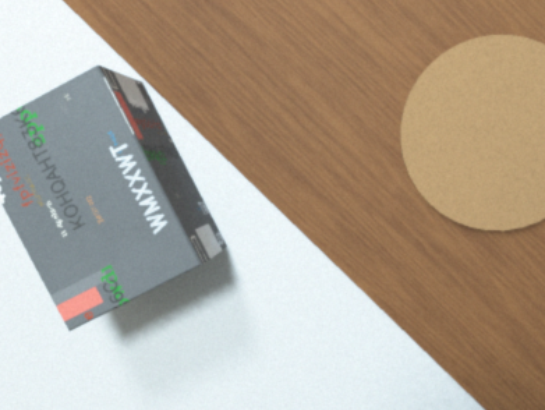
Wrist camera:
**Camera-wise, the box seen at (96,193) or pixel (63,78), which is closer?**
The box seen at (96,193) is nearer the lens.

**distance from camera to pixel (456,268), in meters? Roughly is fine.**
The depth is 0.31 meters.

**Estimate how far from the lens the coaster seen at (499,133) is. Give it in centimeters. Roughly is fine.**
I'd estimate 30 centimeters.

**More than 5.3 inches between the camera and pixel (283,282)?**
Yep.

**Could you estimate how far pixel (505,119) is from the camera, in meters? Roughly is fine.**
Its depth is about 0.30 meters.

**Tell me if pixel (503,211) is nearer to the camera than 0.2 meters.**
Nope.

